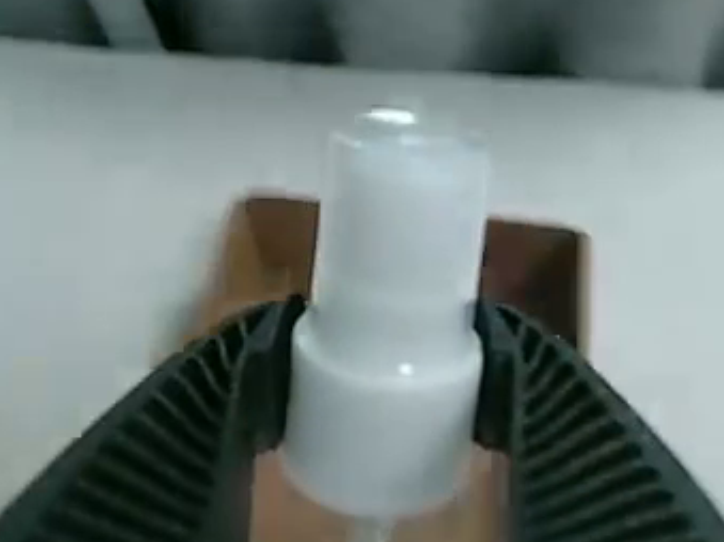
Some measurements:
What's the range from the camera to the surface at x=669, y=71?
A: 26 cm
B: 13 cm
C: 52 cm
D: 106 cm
C
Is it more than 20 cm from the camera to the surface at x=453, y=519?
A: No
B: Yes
B
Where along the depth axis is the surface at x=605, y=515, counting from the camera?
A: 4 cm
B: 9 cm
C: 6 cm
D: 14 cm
B
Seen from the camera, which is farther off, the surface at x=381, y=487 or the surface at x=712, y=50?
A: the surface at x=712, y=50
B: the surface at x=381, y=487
A
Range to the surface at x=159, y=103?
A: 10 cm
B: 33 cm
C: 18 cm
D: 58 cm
D
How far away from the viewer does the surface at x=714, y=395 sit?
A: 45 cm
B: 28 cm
A
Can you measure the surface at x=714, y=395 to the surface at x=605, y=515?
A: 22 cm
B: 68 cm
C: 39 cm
C
